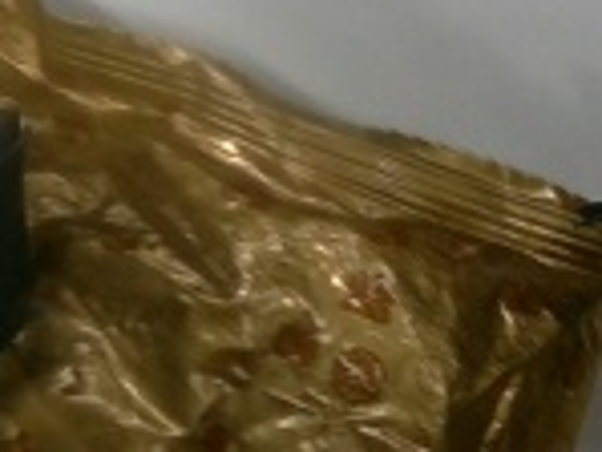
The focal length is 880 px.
Q: Of the gold packet at pixel 248,312 and the surface at 337,22, which lies nearer to the camera?
A: the surface at 337,22
B: the gold packet at pixel 248,312
A: B
Q: Of the surface at 519,82 and the surface at 276,312, which lies nearer to the camera?
A: the surface at 519,82
B: the surface at 276,312
A: B
Q: Of the surface at 111,260 and the surface at 228,10, which lies nearer to the camera?
A: the surface at 111,260
B: the surface at 228,10
A: A
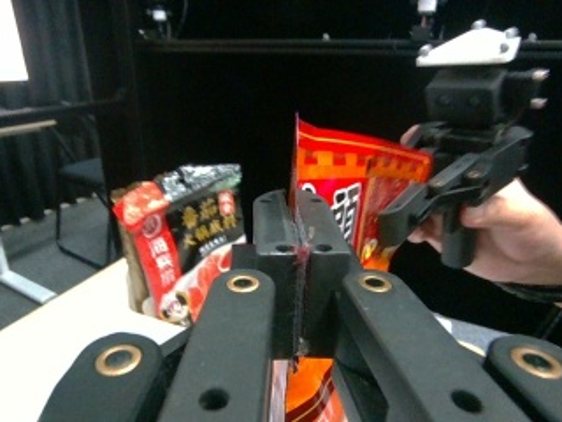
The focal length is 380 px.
Q: Of the bag at pixel 345,192 and the surface at 136,43, which lies nearer to the camera?
A: the bag at pixel 345,192
B: the surface at 136,43
A: A
Q: Of the surface at 227,317 and the surface at 28,29, which lies nearer to the camera?
A: the surface at 28,29
B: the surface at 227,317
A: B
Q: Of the surface at 178,178 and the surface at 468,204, which lies nearer to the camera?
A: the surface at 468,204
B: the surface at 178,178
A: A
